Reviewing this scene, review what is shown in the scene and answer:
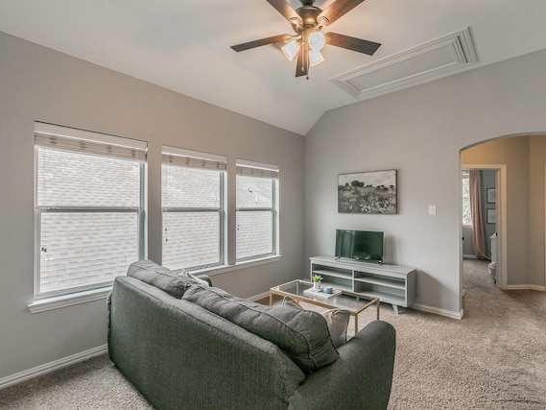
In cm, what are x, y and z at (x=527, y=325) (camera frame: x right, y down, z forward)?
(288, 135, 295)

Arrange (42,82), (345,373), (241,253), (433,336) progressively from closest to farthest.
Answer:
(345,373)
(42,82)
(433,336)
(241,253)

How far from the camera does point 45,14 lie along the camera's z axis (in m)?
2.16

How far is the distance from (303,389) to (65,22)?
304 centimetres

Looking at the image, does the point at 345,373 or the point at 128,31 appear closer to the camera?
the point at 345,373

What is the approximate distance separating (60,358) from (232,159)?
2.64 m

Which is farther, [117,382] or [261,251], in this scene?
[261,251]

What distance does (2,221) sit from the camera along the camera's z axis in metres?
2.19

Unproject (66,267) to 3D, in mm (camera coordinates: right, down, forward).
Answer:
(-1837, 557, 2526)

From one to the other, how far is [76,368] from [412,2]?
13.3 feet

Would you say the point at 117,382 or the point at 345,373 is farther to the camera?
the point at 117,382

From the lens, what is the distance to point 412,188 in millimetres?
3598

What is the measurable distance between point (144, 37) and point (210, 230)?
217cm

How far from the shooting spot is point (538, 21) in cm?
229

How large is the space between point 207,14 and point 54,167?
1872mm

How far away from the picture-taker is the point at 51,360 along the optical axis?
2352 mm

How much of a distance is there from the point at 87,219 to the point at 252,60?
7.70 ft

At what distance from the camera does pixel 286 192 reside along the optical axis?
4498 mm

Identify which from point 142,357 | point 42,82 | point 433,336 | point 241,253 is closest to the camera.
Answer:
point 142,357

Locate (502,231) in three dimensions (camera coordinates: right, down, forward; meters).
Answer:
(3.76, 0.44, 4.29)

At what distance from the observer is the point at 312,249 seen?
4.69 meters

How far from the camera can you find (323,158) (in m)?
4.54

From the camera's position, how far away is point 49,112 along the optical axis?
2389mm
